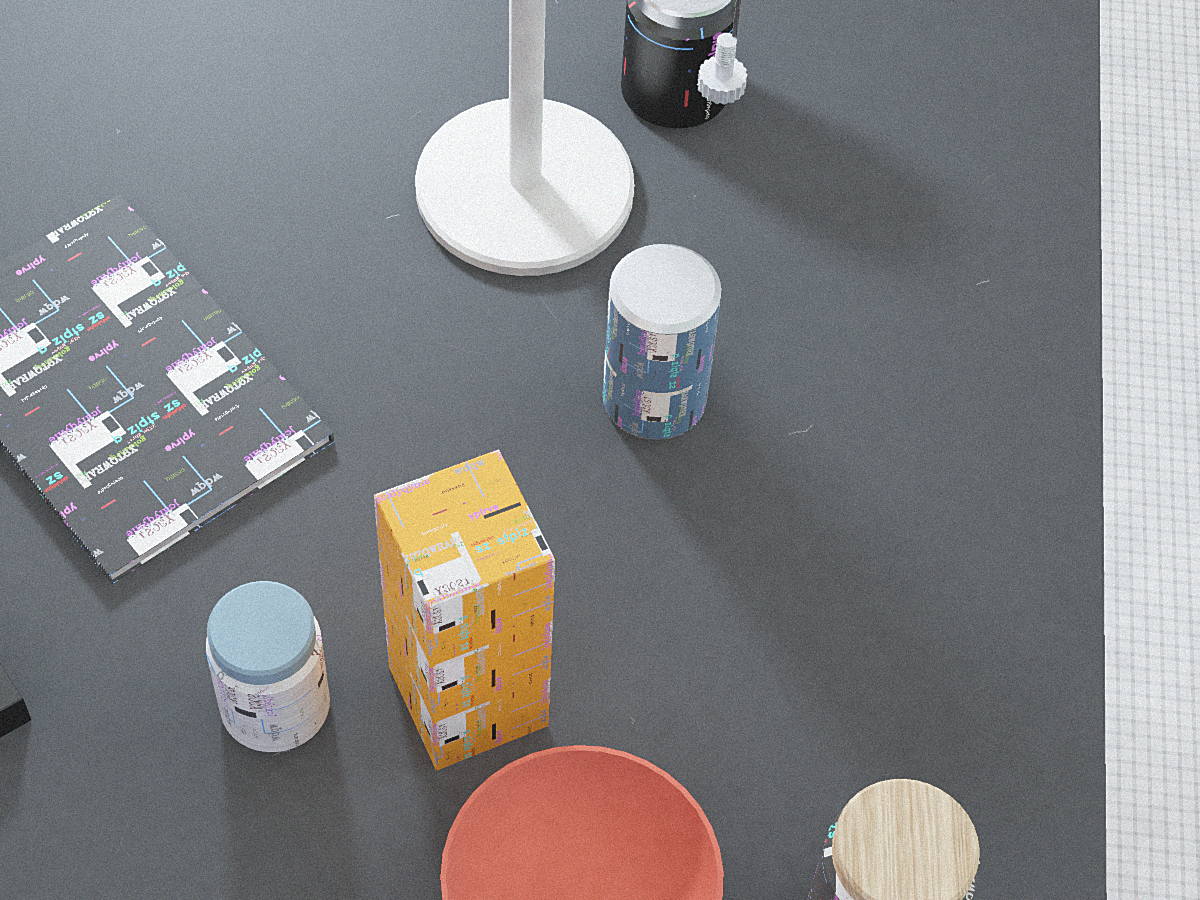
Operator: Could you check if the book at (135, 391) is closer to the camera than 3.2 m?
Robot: yes
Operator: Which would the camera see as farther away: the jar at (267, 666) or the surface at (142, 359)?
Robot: the surface at (142, 359)
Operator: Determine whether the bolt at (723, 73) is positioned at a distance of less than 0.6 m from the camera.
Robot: no
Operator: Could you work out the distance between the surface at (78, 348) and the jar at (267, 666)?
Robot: 0.32 m
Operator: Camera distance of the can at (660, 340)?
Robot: 1.33 m
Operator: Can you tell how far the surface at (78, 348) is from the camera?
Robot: 1.44 m
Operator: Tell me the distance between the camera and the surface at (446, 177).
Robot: 1.52 m
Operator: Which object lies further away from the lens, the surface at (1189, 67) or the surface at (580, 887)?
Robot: the surface at (1189, 67)
